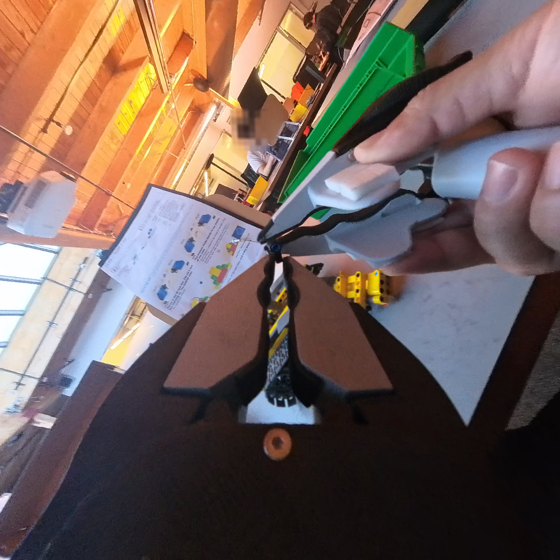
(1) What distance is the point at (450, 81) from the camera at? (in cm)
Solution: It's about 9.1 cm away.
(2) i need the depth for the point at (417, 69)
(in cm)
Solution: The camera is 33.6 cm from the point at (417, 69).
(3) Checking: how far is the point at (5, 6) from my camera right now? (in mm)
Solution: Its depth is about 2148 mm.
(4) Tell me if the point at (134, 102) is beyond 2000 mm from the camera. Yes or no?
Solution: yes
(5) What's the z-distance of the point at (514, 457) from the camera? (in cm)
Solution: It's about 13.7 cm away.
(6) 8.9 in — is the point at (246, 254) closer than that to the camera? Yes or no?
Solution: no
